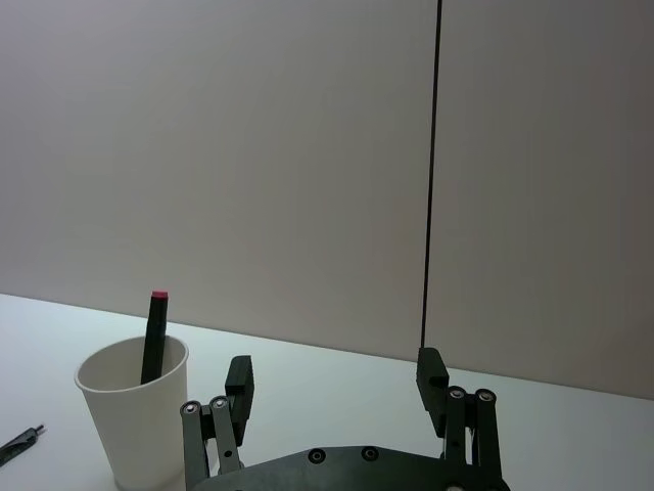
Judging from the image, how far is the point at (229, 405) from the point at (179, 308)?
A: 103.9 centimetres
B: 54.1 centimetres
B
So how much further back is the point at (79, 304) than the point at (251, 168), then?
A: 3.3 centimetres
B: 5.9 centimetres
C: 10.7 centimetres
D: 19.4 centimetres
D
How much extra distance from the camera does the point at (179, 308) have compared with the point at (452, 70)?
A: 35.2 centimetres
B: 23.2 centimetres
B
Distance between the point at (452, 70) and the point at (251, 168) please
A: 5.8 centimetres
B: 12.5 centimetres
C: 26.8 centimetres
C
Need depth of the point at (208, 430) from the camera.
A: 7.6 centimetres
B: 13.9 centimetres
B
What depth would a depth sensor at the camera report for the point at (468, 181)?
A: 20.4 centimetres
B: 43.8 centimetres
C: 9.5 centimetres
B
